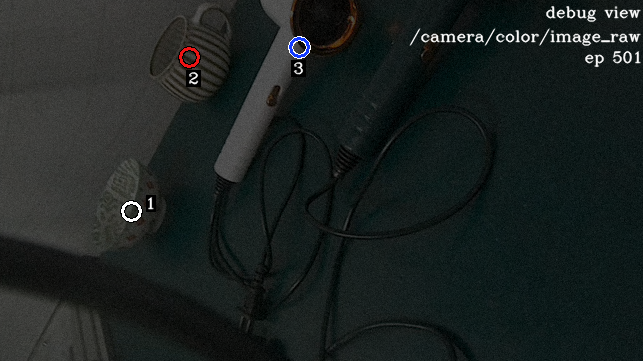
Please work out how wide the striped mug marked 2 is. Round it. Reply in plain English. The striped mug marked 2: about 4 in.
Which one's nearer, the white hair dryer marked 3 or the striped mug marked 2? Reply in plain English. The white hair dryer is nearer.
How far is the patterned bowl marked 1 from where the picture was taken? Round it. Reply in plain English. About 24 in.
